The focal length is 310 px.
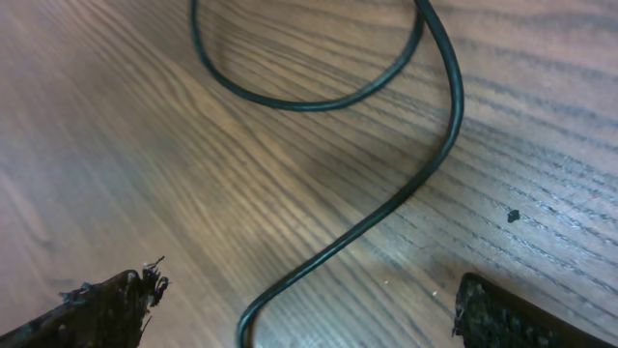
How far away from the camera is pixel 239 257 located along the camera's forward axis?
166mm

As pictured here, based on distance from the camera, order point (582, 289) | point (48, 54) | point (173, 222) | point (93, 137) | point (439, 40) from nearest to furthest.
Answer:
1. point (582, 289)
2. point (439, 40)
3. point (173, 222)
4. point (93, 137)
5. point (48, 54)

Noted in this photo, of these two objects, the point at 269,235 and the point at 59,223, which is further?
the point at 59,223

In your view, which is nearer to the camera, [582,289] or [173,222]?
[582,289]

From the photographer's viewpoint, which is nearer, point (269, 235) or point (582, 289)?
point (582, 289)

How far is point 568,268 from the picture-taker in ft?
0.37

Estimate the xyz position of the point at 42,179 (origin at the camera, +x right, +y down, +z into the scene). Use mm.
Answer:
(-208, 5, 245)

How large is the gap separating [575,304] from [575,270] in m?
0.01

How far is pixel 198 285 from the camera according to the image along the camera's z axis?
0.573 feet

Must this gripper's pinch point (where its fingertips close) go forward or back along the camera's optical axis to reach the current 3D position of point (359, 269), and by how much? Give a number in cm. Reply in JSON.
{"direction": "forward", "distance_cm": 4.7}

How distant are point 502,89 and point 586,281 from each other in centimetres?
7.7

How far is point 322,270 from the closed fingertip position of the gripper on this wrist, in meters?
0.06

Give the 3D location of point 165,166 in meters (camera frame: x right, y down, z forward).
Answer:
(-0.088, -0.004, 0.195)

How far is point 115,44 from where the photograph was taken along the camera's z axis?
0.754ft

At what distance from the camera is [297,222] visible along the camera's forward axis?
6.13 inches

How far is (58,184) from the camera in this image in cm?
23.6

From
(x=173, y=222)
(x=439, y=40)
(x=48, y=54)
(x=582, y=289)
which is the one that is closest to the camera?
(x=582, y=289)

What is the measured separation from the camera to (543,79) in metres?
0.12

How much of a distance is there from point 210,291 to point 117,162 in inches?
4.44

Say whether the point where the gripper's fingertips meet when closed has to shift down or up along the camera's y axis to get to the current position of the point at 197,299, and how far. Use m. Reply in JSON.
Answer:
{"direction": "down", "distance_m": 0.036}

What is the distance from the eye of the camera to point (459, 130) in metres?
0.13

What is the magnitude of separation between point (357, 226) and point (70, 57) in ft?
0.87

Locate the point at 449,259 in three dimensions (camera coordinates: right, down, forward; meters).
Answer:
(0.059, 0.036, 0.128)

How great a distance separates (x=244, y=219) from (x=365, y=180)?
68 millimetres

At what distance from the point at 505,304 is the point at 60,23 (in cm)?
35.4

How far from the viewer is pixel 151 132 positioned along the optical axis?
204 mm

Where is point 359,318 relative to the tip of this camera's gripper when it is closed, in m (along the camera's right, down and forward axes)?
(0.024, 0.030, 0.044)
